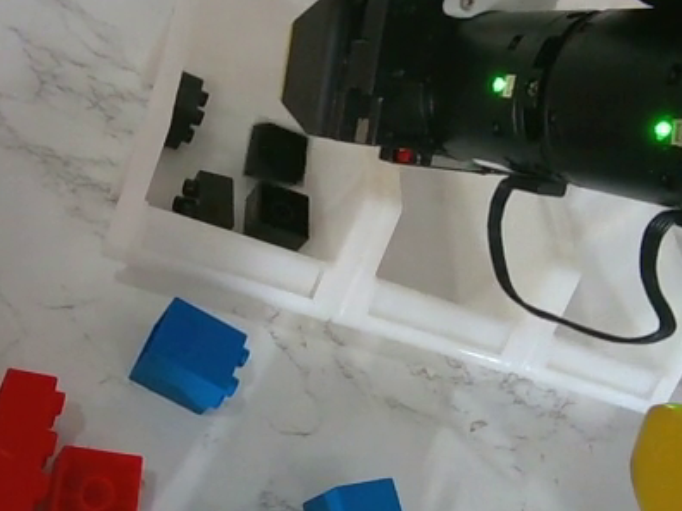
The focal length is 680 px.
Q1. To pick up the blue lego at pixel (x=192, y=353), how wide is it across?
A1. I'd estimate 4.5cm.

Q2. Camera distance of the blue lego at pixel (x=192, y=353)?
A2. The blue lego at pixel (x=192, y=353) sits about 29.5cm away.

